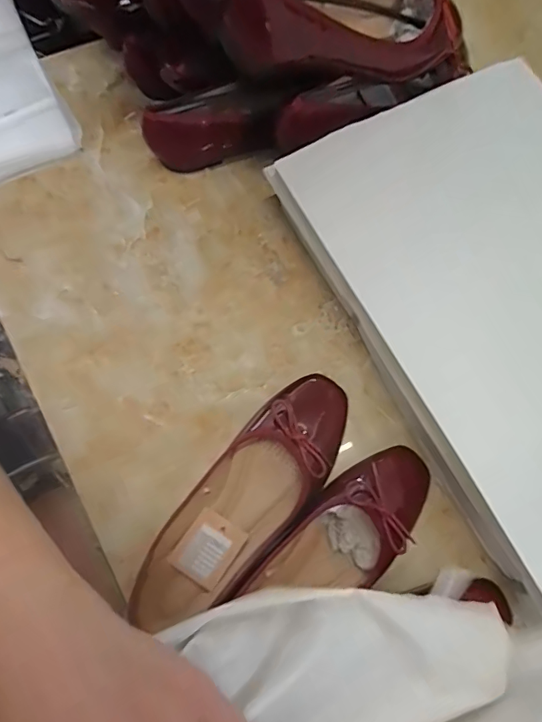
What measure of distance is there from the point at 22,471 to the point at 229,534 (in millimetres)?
190

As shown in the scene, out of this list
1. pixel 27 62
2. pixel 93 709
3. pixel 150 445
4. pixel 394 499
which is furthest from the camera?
pixel 27 62

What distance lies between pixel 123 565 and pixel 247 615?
19.0 centimetres

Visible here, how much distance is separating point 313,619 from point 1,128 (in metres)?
0.522

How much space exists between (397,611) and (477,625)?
41 millimetres

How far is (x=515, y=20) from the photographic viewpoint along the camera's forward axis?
1.869ft

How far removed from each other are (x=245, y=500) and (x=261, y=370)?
0.119m

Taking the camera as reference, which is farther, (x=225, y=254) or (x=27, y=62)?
(x=27, y=62)

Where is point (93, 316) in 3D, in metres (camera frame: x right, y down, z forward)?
(-0.159, -0.037, 0.453)

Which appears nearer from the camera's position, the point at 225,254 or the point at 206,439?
the point at 206,439

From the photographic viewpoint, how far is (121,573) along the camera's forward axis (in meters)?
0.385

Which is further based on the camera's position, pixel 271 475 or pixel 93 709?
pixel 271 475

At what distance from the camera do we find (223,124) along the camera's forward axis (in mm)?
470

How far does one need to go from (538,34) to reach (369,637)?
25.80 inches

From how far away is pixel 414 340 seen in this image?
486 millimetres

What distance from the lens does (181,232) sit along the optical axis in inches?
19.05

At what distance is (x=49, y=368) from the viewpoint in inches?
17.25

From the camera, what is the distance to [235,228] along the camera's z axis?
0.487 m

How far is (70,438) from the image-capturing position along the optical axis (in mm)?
425

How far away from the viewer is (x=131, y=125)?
0.521m

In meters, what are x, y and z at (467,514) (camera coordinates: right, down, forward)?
(0.171, 0.135, 0.392)

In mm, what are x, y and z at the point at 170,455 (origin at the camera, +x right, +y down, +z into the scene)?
(-86, 85, 417)

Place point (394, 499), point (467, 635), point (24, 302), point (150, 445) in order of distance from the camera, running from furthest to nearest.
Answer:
point (24, 302) > point (150, 445) > point (394, 499) > point (467, 635)
